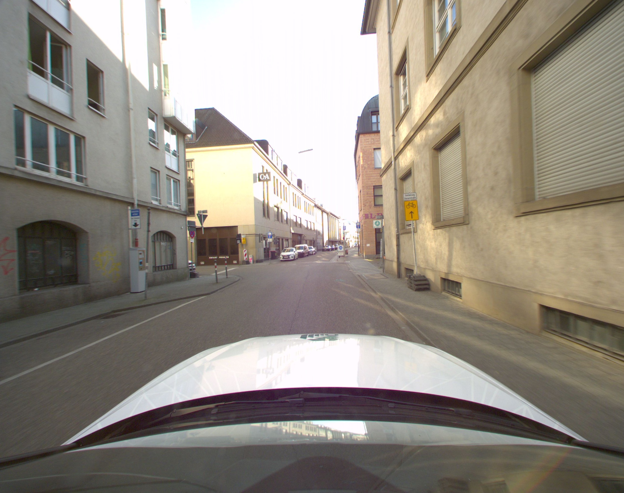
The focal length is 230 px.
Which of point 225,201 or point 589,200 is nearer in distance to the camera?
point 589,200

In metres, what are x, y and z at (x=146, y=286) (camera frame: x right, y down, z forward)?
(-6.59, 1.57, 9.07)

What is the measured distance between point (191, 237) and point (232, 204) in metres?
11.4

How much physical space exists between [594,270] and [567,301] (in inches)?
19.8

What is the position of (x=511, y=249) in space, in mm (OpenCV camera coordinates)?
(3257, 81, 3903)

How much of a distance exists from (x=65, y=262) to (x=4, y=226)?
390 cm

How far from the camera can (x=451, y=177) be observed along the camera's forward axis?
5929 mm

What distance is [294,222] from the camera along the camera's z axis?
4203 cm

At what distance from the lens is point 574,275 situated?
9.59 ft

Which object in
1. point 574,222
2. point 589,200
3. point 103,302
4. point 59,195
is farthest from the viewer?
point 103,302

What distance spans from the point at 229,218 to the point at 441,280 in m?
22.5

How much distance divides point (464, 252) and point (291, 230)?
35348 mm

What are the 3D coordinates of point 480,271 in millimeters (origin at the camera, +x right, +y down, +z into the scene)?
(3304, 525, 4695)

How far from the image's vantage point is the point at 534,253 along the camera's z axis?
345 centimetres

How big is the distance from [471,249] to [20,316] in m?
10.6

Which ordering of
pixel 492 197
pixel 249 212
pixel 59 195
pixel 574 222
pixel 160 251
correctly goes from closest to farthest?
pixel 574 222
pixel 492 197
pixel 59 195
pixel 160 251
pixel 249 212

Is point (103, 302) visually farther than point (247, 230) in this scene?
No

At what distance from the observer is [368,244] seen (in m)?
23.6

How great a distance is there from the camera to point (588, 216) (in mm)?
2738

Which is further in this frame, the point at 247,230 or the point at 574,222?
the point at 247,230

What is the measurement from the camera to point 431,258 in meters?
6.90

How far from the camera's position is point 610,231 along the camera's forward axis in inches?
99.5

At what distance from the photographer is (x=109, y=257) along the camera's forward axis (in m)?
8.17
